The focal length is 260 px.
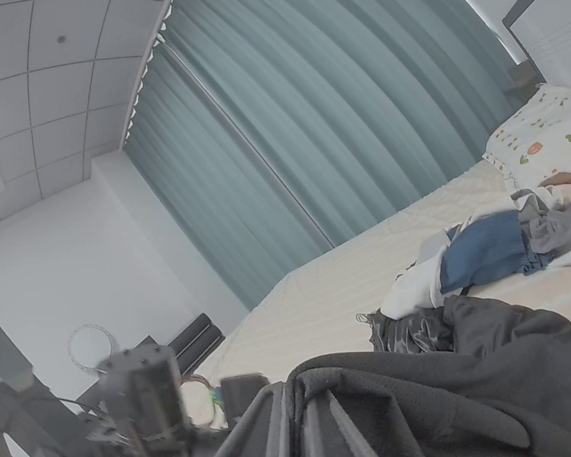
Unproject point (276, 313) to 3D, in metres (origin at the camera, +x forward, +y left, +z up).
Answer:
(1.280, 0.049, -0.437)

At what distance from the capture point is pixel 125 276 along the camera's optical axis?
2776 mm

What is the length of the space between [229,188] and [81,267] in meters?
2.030

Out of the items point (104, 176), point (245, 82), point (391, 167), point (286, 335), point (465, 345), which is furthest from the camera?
point (104, 176)

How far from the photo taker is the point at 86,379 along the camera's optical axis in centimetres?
201.0

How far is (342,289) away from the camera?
0.963m

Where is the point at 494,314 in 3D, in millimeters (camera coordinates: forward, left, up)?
(277, -285, -111)

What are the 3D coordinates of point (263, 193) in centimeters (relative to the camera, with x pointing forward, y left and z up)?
(221.6, 18.7, 30.5)

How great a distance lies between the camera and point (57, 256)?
238.6cm

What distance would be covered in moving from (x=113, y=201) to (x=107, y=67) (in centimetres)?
159.9

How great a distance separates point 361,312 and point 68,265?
10.656ft

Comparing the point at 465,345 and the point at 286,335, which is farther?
the point at 286,335

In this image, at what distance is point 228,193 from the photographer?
242.8 cm

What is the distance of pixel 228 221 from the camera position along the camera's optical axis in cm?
261.0

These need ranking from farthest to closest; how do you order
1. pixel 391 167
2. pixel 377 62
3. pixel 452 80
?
1. pixel 391 167
2. pixel 377 62
3. pixel 452 80

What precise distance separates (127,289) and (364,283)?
9.541ft

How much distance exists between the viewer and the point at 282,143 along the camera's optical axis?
1919mm

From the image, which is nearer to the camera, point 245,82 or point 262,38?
point 262,38

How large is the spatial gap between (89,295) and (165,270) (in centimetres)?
94.9

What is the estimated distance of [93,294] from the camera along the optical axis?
246.5cm

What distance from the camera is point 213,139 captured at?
7.316ft

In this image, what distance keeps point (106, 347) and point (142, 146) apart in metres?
2.346

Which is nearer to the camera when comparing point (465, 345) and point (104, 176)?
point (465, 345)
